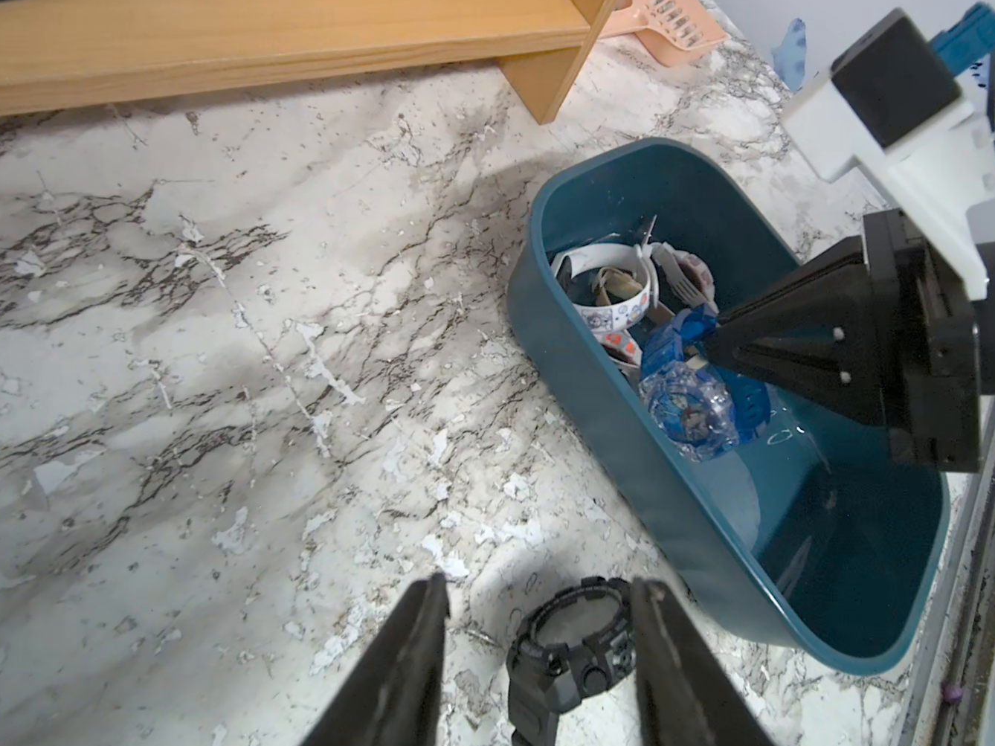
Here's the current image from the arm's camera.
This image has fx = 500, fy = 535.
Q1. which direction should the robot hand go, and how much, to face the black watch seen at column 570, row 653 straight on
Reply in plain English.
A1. Aiming the tool tip at the black watch seen at column 570, row 653 without moving forward requires 1.2 cm right and 8.5 cm down.

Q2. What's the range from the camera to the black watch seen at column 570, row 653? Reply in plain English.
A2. Measured from the camera, the black watch seen at column 570, row 653 is 17.2 cm away.

